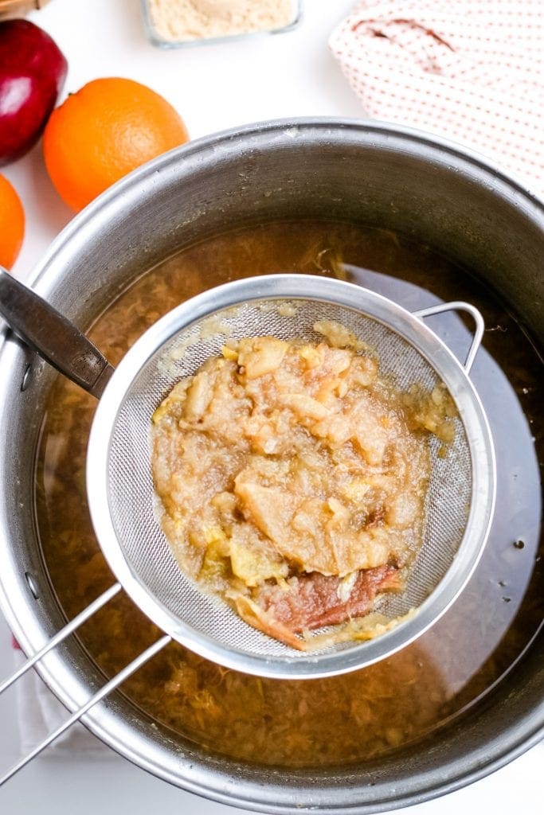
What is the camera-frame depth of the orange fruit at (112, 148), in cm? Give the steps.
Opposite edges: (50, 180), (169, 102)
Actual span parallel to the image plane ≈ 5.6 cm
Apparent span = √((169 − 50)² + (180 − 102)²) = 142 px
Focal length ≈ 1470 px
Depth = focal length × actual span / apparent span = 1470 × 5.6 / 142 = 58.0 cm
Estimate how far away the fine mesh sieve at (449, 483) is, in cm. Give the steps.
Opposite edges: (87, 476), (496, 476)
Actual span parallel to the image plane ≈ 15.6 cm
Apparent span = 496 − 87 = 409 px
Depth = focal length × actual span / apparent span = 1470 × 15.6 / 409 = 56.1 cm
